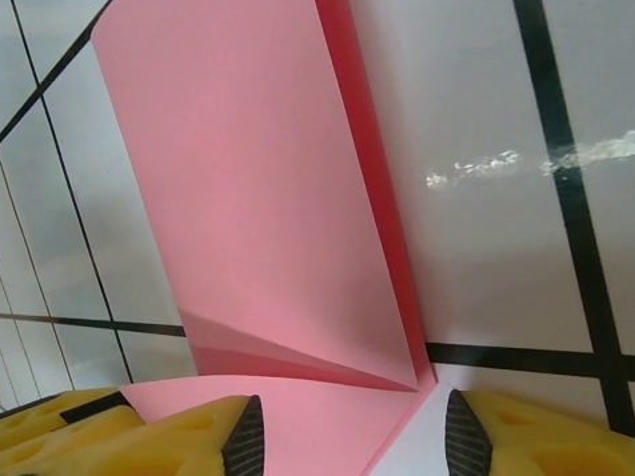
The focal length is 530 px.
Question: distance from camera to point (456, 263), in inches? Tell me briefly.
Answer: In this image, the depth of point (456, 263) is roughly 3.4 in.

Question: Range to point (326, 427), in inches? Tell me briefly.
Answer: Point (326, 427) appears at a camera distance of 4.9 in.

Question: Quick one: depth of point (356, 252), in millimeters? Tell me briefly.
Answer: Point (356, 252) lies at roughly 101 mm from the camera.

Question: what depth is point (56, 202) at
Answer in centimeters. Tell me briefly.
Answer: The estimated depth of point (56, 202) from the camera is 23.7 cm.

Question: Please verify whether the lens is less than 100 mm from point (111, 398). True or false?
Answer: false

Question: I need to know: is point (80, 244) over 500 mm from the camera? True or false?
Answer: false

